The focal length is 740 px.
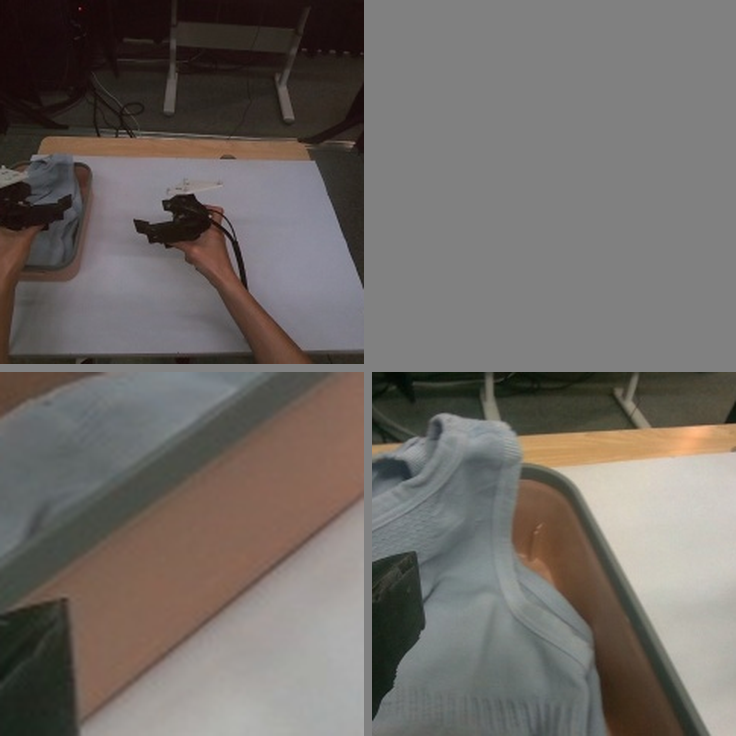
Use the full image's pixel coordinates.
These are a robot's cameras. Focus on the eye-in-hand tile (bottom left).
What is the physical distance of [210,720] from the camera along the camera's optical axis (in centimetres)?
27.0

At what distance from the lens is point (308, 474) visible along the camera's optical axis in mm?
291

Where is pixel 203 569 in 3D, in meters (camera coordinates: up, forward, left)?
(-0.006, 0.283, -0.009)

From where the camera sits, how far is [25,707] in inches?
3.19

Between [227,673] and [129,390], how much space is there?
5.80 inches

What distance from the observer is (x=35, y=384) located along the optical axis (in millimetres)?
411

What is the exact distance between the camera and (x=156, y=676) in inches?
11.56

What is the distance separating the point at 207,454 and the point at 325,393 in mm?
56

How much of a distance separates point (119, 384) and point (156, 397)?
0.02 metres

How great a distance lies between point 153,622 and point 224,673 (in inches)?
1.32

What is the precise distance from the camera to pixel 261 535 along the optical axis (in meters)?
0.29

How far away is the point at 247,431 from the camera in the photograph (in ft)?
0.84

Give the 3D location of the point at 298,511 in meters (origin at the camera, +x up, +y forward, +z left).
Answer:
(0.017, 0.299, -0.048)

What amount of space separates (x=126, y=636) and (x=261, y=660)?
0.05 meters

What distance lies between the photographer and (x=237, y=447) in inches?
10.29

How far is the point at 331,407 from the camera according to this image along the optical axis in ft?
0.92

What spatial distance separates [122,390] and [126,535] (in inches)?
4.94

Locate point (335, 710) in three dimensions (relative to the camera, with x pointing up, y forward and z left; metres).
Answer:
(-0.056, 0.254, -0.055)
